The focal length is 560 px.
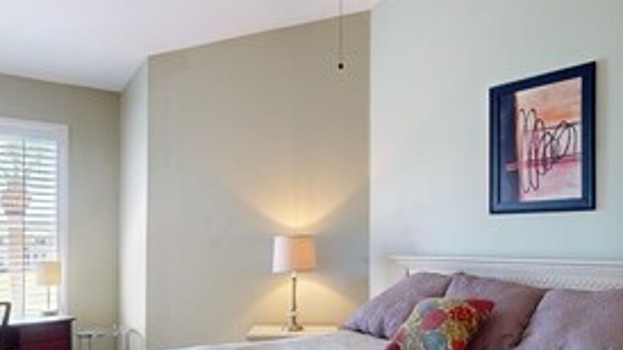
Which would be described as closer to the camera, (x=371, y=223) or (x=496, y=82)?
(x=496, y=82)

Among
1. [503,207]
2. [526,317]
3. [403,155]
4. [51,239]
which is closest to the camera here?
[526,317]

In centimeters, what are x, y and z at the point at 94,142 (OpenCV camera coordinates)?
(-189, -26, 498)

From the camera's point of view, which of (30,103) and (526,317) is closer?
(526,317)

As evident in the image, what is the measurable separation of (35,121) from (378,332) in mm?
3411

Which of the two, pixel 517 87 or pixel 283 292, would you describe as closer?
pixel 517 87

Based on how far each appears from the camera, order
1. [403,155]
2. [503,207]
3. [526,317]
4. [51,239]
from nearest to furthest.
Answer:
[526,317] < [503,207] < [403,155] < [51,239]

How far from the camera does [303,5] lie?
13.2 feet

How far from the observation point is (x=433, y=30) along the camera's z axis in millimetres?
3758

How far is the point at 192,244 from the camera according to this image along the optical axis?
4.26 meters

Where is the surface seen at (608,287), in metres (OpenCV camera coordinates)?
(1.43, 0.55, 2.60)

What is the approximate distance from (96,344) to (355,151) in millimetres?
2783

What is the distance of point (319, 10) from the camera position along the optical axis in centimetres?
412

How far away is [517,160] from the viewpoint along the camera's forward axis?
10.3 feet

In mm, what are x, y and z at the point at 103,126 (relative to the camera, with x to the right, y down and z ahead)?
(-1830, -401, 5047)

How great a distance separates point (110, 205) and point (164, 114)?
114 cm

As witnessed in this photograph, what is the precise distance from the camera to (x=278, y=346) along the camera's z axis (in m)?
2.69

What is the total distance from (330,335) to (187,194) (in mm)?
1826

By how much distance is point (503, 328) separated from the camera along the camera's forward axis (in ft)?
8.25

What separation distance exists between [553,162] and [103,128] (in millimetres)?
3762

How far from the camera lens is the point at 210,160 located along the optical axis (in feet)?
14.1

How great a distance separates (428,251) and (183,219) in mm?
1900

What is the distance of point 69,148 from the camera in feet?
15.9
